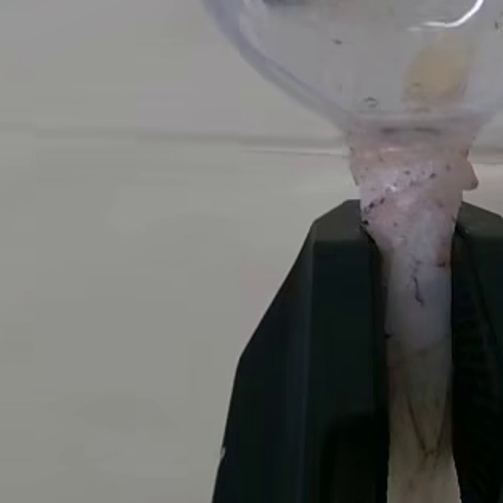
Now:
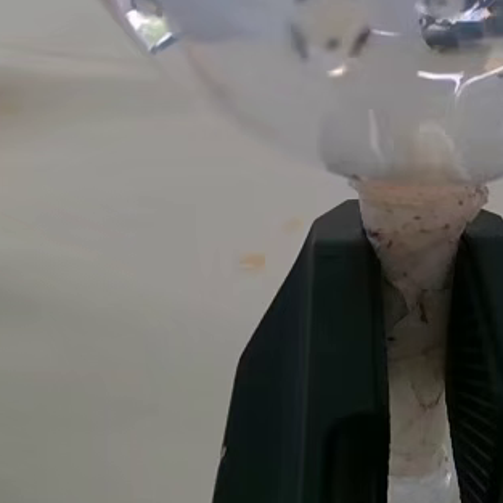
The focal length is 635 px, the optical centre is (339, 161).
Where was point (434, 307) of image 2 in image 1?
moved
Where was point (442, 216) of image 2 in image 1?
moved
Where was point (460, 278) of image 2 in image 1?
on the gripper
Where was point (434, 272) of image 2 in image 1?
moved
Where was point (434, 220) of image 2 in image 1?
moved
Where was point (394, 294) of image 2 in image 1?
moved
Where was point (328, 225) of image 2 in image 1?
on the gripper
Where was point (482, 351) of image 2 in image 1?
on the gripper
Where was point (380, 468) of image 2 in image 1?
on the gripper
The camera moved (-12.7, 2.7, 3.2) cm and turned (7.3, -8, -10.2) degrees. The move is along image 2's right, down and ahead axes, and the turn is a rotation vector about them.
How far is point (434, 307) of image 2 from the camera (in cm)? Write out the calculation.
Same point in image 1: it moved, so can't triangulate
Depth ≈ 7.6 cm
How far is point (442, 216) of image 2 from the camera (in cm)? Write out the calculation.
Same point in image 1: it moved, so can't triangulate
Depth ≈ 7.4 cm
